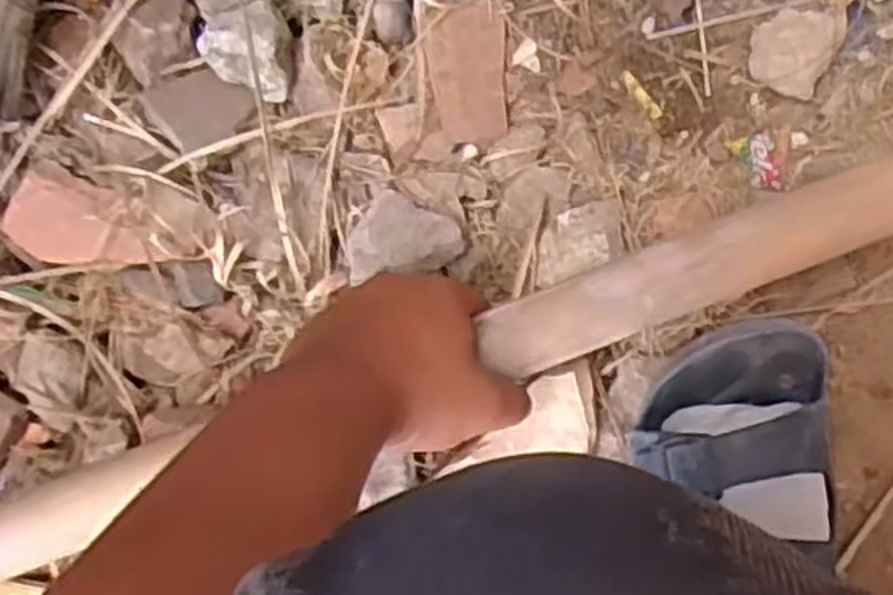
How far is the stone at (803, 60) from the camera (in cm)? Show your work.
Edges: (749, 40), (843, 40)
Real size ≈ 5.5 cm
Apparent size = 843 − 749 = 94 px
Focal length ≈ 980 px
Distance = focal length × real size ÷ apparent size = 980 × 5.5 ÷ 94 = 57.3 cm
